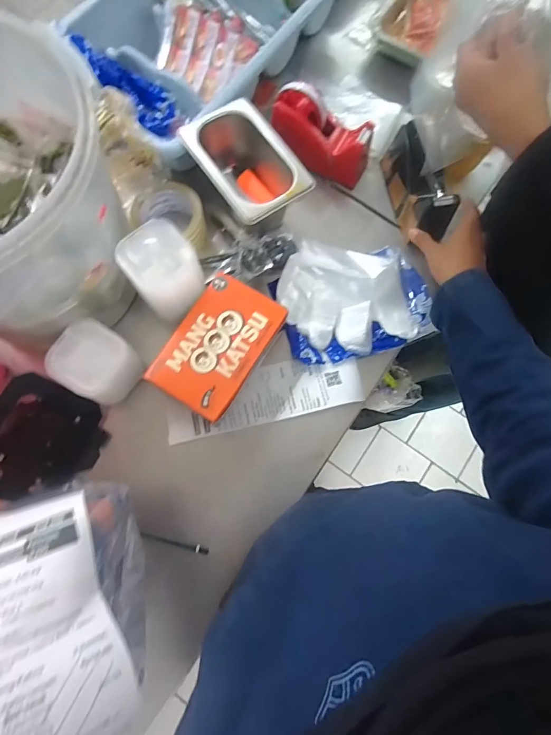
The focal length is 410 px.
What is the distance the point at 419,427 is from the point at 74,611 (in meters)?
1.279

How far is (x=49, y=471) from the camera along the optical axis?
509 millimetres

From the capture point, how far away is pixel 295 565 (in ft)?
1.011

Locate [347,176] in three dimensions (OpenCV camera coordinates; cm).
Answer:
(11.1, -29.5, 62.5)

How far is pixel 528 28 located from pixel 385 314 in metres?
0.329

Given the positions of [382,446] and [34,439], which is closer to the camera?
[34,439]

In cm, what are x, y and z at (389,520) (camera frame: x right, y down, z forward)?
(8.8, 11.7, 31.0)

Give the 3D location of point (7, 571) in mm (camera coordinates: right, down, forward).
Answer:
(-178, 136, 269)

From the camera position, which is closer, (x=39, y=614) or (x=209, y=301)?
(x=39, y=614)

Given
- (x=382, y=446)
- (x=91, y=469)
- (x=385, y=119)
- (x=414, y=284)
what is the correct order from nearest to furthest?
(x=91, y=469), (x=414, y=284), (x=385, y=119), (x=382, y=446)

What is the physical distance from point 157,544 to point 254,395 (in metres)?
0.227

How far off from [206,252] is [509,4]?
0.435 meters

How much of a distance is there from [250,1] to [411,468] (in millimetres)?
1255

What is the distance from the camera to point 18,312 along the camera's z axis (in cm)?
45.0

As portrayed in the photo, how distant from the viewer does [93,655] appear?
25.9cm

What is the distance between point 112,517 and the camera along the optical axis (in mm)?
353

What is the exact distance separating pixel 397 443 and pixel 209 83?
1.147 m

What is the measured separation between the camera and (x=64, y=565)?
0.282 meters

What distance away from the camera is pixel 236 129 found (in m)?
0.573

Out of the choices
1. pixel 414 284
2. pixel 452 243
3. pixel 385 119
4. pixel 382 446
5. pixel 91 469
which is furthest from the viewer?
pixel 382 446

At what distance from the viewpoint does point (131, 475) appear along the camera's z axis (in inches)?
21.34

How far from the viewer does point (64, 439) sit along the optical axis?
0.522 m

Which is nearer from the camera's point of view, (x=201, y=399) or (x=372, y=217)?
(x=201, y=399)
